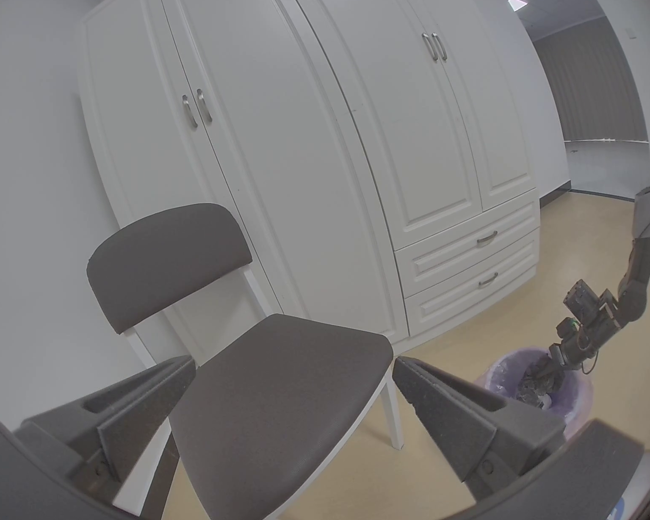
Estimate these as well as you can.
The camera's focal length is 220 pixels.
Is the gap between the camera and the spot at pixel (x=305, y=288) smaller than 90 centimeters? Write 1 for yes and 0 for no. 1
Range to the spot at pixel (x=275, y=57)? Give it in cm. Approx. 46.3 centimeters.
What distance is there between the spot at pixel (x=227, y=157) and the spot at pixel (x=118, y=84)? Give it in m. Approx. 0.480 meters.
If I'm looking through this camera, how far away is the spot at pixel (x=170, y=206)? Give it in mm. Approx. 529 millimeters.
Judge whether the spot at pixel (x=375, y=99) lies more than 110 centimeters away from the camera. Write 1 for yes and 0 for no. 0
